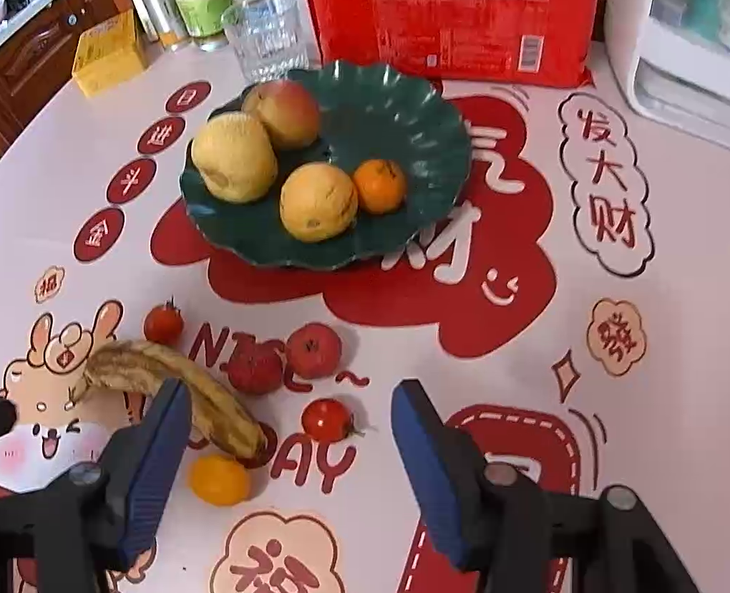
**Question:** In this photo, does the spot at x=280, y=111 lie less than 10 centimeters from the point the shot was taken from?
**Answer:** No

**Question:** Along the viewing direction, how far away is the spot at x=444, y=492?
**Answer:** 8.2 centimeters

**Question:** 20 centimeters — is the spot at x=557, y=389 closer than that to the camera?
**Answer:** No

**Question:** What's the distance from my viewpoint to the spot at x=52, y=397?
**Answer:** 27.0 centimeters

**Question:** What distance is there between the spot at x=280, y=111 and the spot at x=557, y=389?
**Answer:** 28.1 centimeters

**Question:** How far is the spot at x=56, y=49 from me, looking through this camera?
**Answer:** 103.9 centimeters

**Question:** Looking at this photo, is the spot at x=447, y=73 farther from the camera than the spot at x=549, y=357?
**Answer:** Yes

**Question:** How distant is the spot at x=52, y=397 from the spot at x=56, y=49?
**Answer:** 144.3 centimeters

